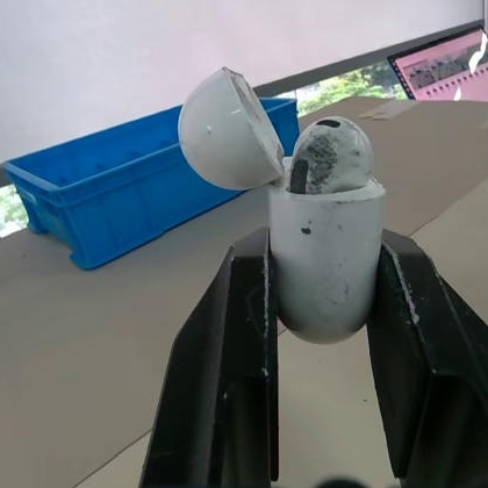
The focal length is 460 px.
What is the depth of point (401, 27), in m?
1.145
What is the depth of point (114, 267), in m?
0.440
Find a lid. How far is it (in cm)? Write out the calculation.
Position in the image: (230, 144)
Edges: (199, 85), (253, 187)
Span in pixels = √((253 - 199)² + (187 - 85)²) = 115 px
Physical span ≈ 2.0 cm
Depth = focal length · physical span / span in pixels = 460 · 2.0 / 115 = 8.0 cm
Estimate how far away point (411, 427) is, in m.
0.064
